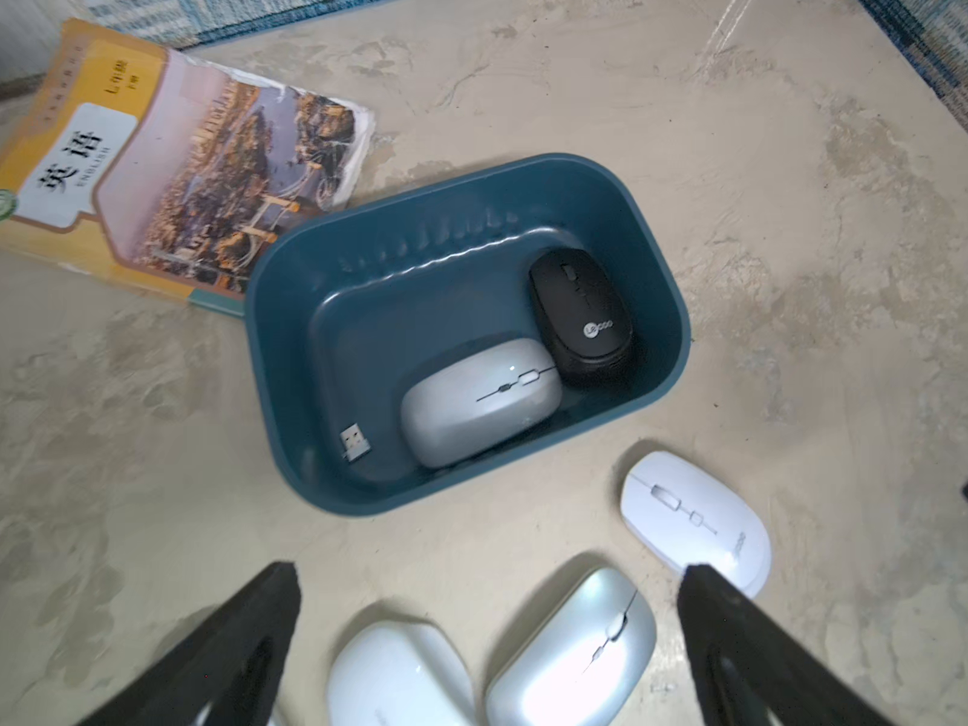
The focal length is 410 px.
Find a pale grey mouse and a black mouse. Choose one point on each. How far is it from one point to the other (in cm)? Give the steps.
Pale grey mouse: pixel (477, 402), depth ≈ 25.3 cm
Black mouse: pixel (578, 314), depth ≈ 27.4 cm
Difference in the image plane ≈ 8.6 cm
Depth difference = 27.4 - 25.3 = 2.1 cm
Straight-line distance = sqrt(difference in the image plane^2 + depth difference^2) = sqrt(8.6^2 + 2.1^2) = 8.9 cm
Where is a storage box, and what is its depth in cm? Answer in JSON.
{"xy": [655, 250], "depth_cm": 25.3}
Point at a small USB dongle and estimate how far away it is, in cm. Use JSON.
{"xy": [356, 443], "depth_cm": 26.2}
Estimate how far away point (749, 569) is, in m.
0.236
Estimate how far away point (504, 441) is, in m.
0.266
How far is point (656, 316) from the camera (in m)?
0.265
